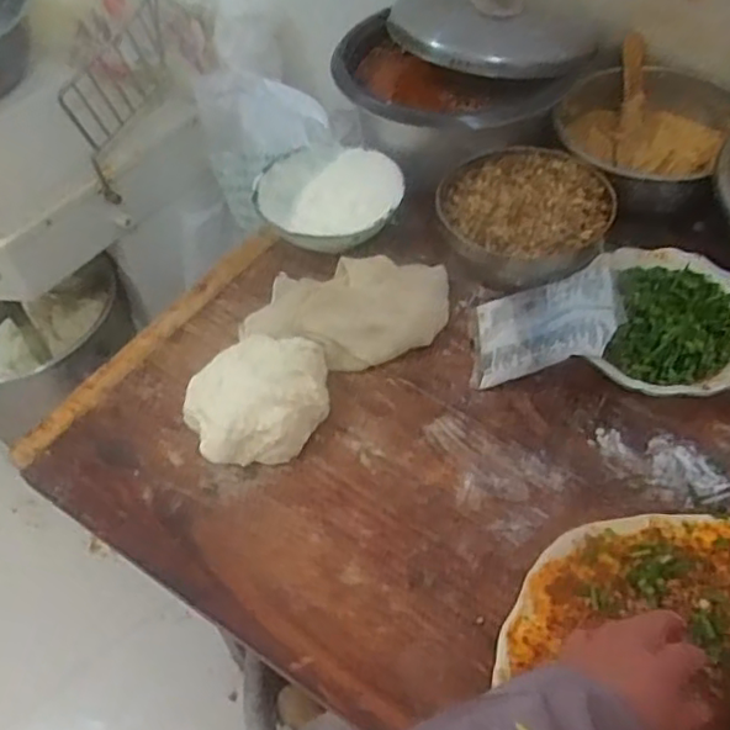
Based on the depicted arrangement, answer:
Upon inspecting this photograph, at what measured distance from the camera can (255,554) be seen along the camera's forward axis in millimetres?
651

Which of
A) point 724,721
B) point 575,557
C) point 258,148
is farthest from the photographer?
point 258,148

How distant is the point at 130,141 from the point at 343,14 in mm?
417

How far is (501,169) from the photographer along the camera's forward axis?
0.80 meters

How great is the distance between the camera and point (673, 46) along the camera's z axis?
868 millimetres

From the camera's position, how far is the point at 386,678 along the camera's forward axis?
22.85 inches

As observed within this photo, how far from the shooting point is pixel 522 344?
72.8cm

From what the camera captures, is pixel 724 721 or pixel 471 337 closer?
pixel 724 721

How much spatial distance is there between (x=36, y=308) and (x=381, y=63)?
873 mm

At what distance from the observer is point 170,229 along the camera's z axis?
1.32 m

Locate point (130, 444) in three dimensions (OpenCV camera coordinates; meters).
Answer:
(-0.227, 0.077, 0.730)

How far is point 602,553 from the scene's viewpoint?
616 mm

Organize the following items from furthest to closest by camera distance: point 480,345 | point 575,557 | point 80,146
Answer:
point 80,146, point 480,345, point 575,557

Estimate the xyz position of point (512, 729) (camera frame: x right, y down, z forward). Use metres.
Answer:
(0.075, 0.185, 0.384)

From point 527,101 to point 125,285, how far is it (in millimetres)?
800

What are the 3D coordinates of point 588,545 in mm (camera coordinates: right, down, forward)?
(184, 149, 621)

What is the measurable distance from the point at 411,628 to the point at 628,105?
24.67 inches

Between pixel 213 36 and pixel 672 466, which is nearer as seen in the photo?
pixel 672 466

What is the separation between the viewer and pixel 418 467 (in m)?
0.69

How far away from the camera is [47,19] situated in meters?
1.13

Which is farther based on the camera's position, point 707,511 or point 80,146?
point 80,146

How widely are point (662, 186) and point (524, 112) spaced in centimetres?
16.2

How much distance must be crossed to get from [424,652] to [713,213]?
0.56 meters
